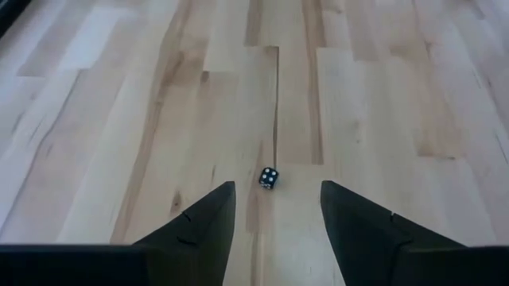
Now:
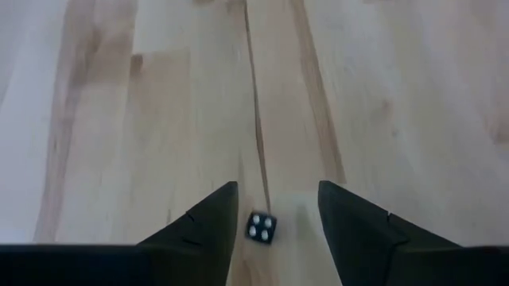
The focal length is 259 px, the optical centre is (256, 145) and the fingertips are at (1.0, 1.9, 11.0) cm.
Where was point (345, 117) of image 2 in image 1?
[330, 127]
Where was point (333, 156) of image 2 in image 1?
[318, 147]
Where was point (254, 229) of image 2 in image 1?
[264, 177]
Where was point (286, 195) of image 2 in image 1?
[286, 164]
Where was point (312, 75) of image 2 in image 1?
[314, 100]
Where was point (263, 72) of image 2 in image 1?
[283, 94]
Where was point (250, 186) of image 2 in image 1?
[265, 155]
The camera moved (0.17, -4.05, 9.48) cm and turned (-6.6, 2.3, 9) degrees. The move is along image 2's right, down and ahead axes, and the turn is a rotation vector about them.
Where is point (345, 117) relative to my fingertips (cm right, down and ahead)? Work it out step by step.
Match in image 1: (330, 127)
Lens distortion: small
Corrected for the turn = (330, 127) rotated by (6.6, -2.3, -9) degrees = (314, 86)
Shift in x = 314 - 345 = -31 px
Pixels from centre = 314 - 256 = 58 px
Depth = (focal length * move right - pixels from centre * move ahead) / shift = (259 * 0.17 - 58 * 9.48) / (-31) = (44.03 - 549.84) / (-31) = -505.81 / (-31) = 16.3 cm
Right of the camera = (x - centre x) * depth / focal length = (345 - 256) * 16.3 / 259 = 5.6 cm
Down from the camera = (y - centre y) * depth / focal length = (117 - 145) * 16.3 / 259 = -1.8 cm
From the fingertips = (right, down, depth) - fingertips = (5.6, -1.8, 16.3) - (1.0, 1.9, 11.0) = (4.6, -3.7, 5.3) cm
Between the fingers? no
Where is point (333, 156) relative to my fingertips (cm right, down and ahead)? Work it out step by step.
Match in image 1: (318, 147)
Lens distortion: small
Corrected for the turn = (318, 147) rotated by (6.6, -2.3, -9) degrees = (305, 108)
Shift in y = 108 - 156 = -48 px
Pixels from centre = 108 - 145 = -37 px
Depth = (focal length * move down - pixels from centre * move ahead) / shift = (259 * (-4.05) - (-37) * 9.48) / (-48) = (-1048.95 - (-350.76)) / (-48) = -698.19 / (-48) = 14.5 cm
Right of the camera = (x - centre x) * depth / focal length = (333 - 256) * 14.5 / 259 = 4.3 cm
Down from the camera = (y - centre y) * depth / focal length = (156 - 145) * 14.5 / 259 = 0.6 cm
From the fingertips = (right, down, depth) - fingertips = (4.3, 0.6, 14.5) - (1.0, 1.9, 11.0) = (3.3, -1.3, 3.5) cm
Between the fingers? no
